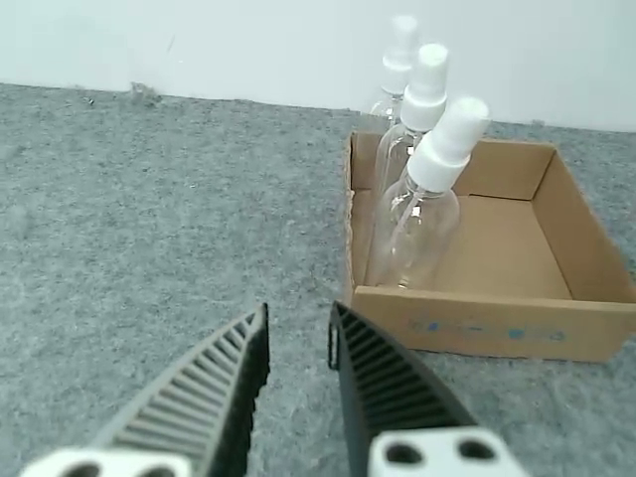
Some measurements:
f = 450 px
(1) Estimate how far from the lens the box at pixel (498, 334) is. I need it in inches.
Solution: 9.6 inches from the camera.
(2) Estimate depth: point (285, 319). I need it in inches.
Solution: Approximately 10.8 inches.
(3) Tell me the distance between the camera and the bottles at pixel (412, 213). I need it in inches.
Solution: Approximately 8.4 inches.
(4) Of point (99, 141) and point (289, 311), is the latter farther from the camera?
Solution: no
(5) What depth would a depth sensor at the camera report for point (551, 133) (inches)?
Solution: About 16.8 inches from the camera.
